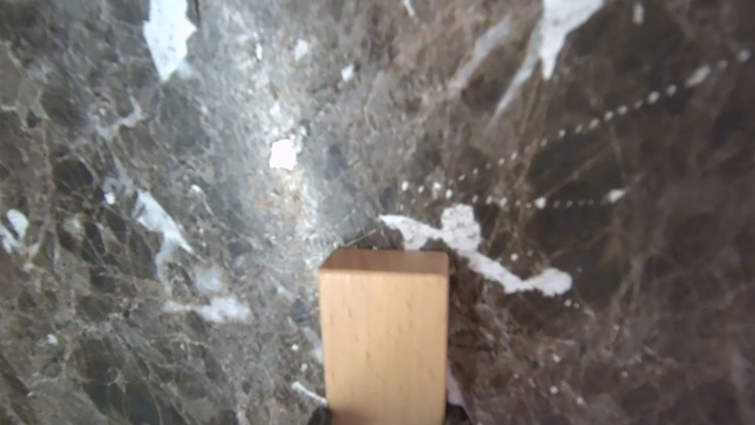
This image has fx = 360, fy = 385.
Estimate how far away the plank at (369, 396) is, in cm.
8.2
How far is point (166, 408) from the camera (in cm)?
12.1
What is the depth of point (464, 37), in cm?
7.6
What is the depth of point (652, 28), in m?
0.070
